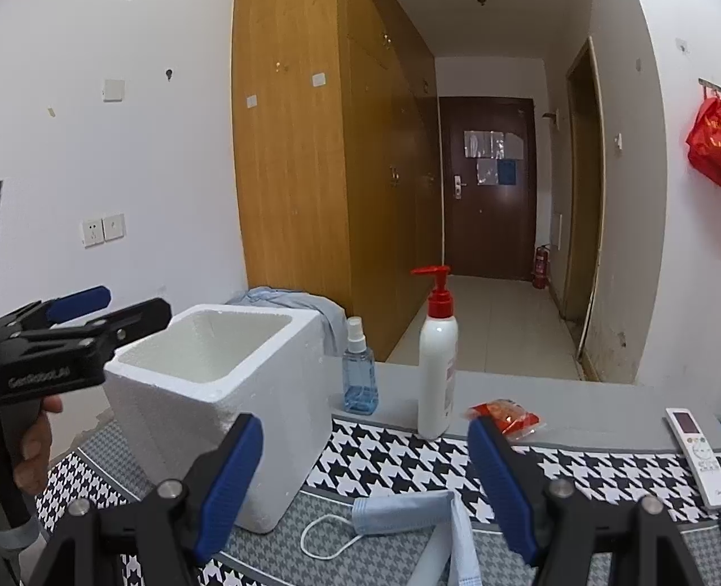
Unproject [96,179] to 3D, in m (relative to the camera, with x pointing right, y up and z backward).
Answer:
(-0.903, 0.418, -0.889)

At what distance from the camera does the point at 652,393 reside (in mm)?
385

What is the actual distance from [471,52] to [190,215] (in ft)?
11.232

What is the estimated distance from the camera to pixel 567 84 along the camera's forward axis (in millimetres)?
1972

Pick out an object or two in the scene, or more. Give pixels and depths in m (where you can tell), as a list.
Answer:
- houndstooth mat (364, 463): 0.348 m
- pump bottle (438, 377): 0.351 m
- white remote control (697, 457)
- light blue face mask (421, 513): 0.240 m
- white cylindrical stick (421, 581): 0.195 m
- crinkled red packet (504, 414): 0.370 m

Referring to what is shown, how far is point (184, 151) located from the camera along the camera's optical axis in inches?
49.19

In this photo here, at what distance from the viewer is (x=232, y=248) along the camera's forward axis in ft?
5.274

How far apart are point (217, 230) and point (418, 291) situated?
5.797 feet

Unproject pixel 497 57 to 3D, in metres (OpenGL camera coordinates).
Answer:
(1.472, 2.647, -2.944)

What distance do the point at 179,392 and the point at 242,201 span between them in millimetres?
1555

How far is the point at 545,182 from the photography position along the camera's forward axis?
318.7cm

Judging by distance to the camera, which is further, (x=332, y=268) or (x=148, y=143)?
(x=332, y=268)

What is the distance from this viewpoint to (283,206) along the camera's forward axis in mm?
1532

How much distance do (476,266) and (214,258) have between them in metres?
2.999

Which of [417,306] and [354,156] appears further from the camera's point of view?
[417,306]

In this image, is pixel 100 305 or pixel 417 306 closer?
pixel 100 305

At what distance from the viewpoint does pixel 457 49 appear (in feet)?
9.605

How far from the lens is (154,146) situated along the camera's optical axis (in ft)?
3.616
